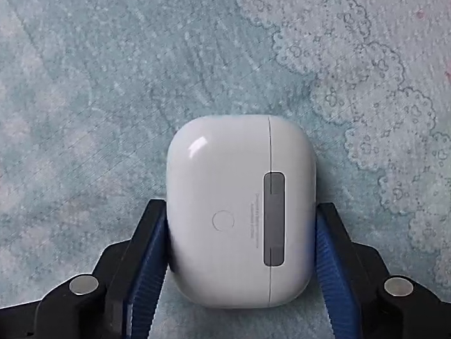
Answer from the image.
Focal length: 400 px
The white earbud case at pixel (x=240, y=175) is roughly 4.1 cm across.
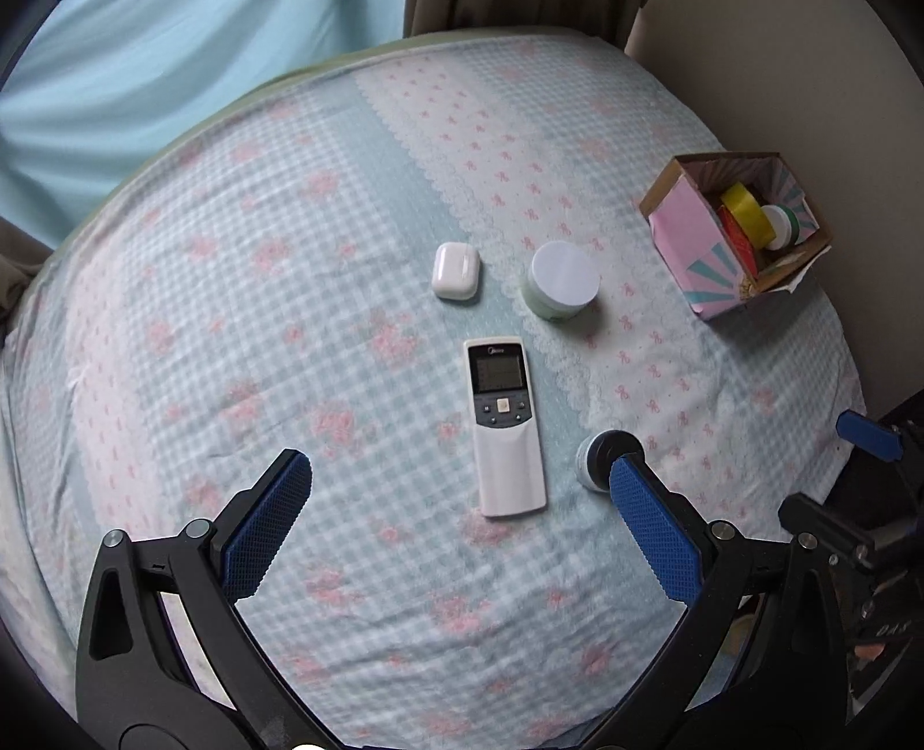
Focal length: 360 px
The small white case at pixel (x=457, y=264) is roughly 4.3 cm across.
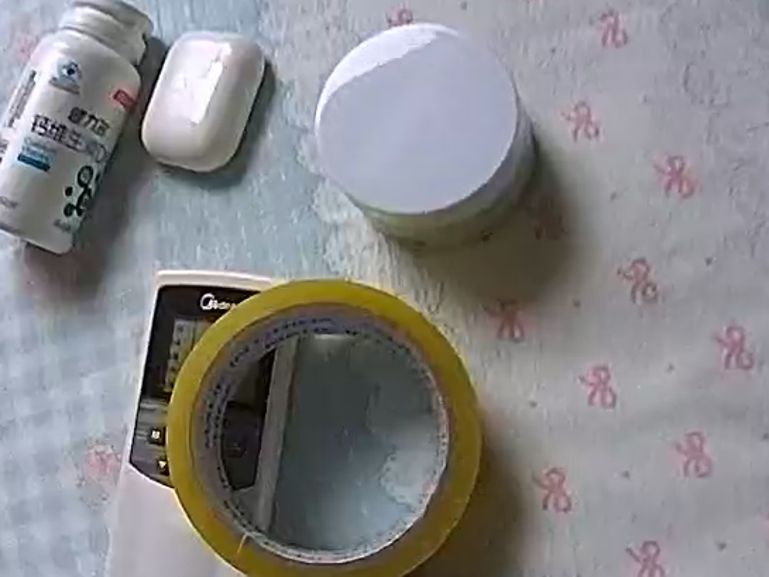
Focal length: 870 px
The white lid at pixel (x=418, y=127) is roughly 6.7 cm across.
